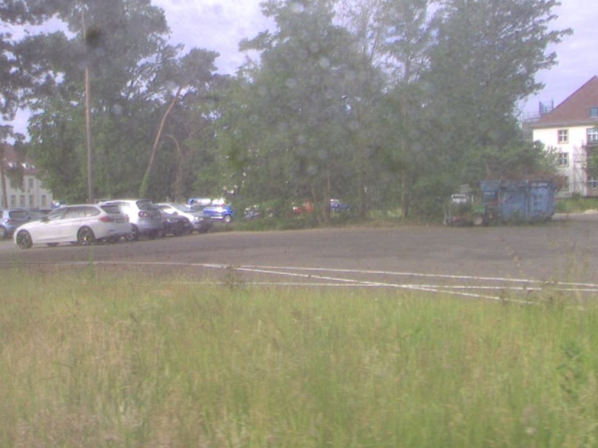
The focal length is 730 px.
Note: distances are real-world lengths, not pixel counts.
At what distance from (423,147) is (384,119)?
2.71 meters

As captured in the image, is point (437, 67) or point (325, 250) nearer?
point (325, 250)

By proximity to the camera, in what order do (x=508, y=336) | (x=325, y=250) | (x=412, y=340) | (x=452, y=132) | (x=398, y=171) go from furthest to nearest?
(x=398, y=171)
(x=452, y=132)
(x=325, y=250)
(x=508, y=336)
(x=412, y=340)

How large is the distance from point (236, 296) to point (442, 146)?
21.8 meters

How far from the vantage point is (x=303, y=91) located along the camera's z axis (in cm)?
3055

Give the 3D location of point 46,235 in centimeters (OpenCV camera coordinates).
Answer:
(-901, 40, 2499)

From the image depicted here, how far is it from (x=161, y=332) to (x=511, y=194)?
2618cm

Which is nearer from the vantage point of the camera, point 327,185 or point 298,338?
point 298,338

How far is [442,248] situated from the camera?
17.9m

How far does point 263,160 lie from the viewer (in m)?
32.2

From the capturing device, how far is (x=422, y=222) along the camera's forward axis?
29.9 m

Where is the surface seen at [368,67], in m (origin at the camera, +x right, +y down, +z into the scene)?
(2.67, -5.93, 29.44)

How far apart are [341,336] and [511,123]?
25.3 metres

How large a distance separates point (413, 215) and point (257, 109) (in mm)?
7723

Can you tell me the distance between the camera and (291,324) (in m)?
5.63

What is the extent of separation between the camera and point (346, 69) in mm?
33013

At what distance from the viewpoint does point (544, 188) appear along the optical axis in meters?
30.2

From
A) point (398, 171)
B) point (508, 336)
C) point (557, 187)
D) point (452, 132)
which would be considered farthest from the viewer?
point (557, 187)

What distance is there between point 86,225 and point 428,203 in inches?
542

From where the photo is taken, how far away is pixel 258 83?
29.6m

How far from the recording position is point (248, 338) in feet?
19.1

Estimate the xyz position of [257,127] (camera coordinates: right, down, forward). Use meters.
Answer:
(-1.74, -3.86, 30.28)

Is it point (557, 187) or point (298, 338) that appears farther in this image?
point (557, 187)
